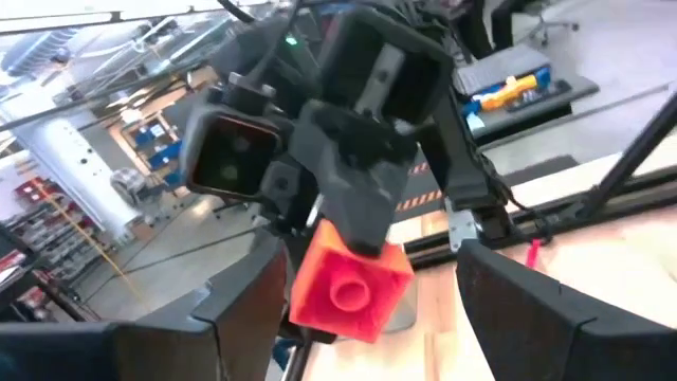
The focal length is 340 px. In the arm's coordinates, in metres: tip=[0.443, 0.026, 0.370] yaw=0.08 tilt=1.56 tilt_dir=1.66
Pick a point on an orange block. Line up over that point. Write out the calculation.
Orange block: at (349, 287)
Where the gripper would land: (373, 253)
Gap right in the image ≈ -0.011 m
Gap up in the image ≈ -0.006 m
Image right, in the arm's axes = (cos(yaw), sin(yaw)) = (cos(0.08), sin(0.08)) = (0.997, 0.080)
Image up, in the arm's axes = (-sin(yaw), cos(yaw)) = (-0.080, 0.997)
Move = gap right × image right + gap up × image up = -0.011 × (0.997, 0.080) + (-0.006) × (-0.080, 0.997) = (-0.010, -0.007) m
Target = tip + move = (0.443, 0.026) + (-0.010, -0.007) = (0.433, 0.019) m
Distance to move = √((-0.010)² + (-0.007)²) = 0.012 m
Lined up to begin with (within 0.02 m)? 0.012 < 0.02, so yes
